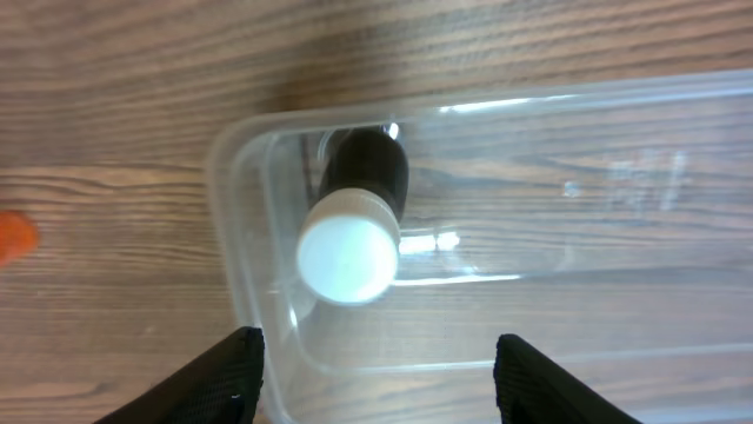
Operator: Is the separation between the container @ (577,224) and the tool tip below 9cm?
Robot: Nope
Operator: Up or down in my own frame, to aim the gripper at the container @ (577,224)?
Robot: down
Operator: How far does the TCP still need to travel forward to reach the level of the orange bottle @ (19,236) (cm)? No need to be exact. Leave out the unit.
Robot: 12
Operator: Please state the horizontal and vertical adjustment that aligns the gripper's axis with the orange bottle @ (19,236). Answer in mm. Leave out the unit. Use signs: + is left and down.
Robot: (+204, +34)
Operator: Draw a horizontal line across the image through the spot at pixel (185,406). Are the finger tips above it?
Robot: Yep
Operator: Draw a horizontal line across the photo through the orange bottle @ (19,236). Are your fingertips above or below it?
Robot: Below
